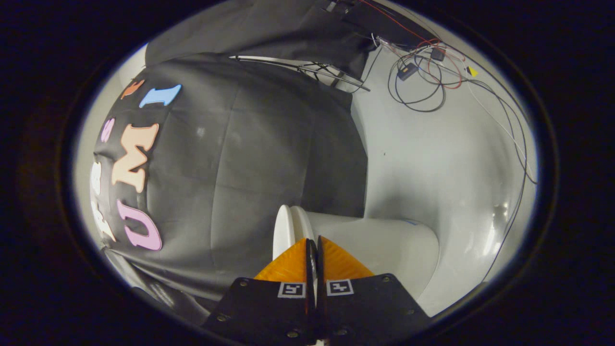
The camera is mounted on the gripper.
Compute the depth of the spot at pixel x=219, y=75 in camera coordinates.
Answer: Somewhere near 54.7 centimeters.
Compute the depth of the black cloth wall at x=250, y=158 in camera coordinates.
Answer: Somewhere near 61.6 centimeters.
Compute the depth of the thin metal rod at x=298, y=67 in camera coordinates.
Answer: Somewhere near 69.1 centimeters.
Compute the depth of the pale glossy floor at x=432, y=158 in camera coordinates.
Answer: Somewhere near 38.3 centimeters.
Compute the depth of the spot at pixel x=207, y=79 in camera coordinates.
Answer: Somewhere near 51.6 centimeters.
